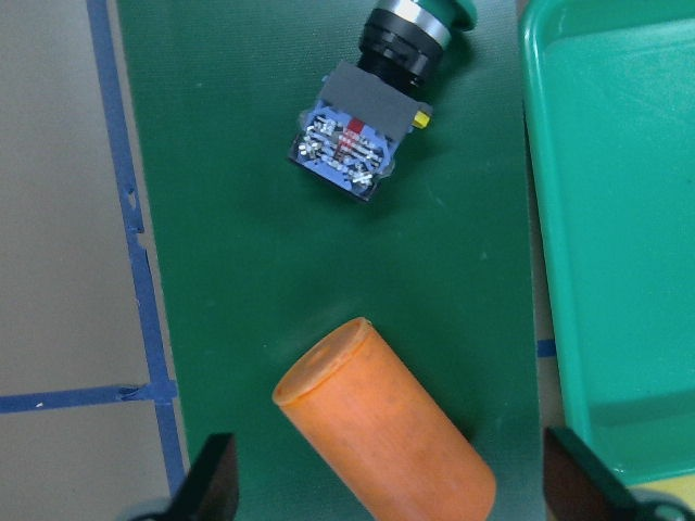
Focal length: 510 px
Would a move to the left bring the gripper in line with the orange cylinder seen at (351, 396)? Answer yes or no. Yes
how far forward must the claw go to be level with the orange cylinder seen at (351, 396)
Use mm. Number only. 12
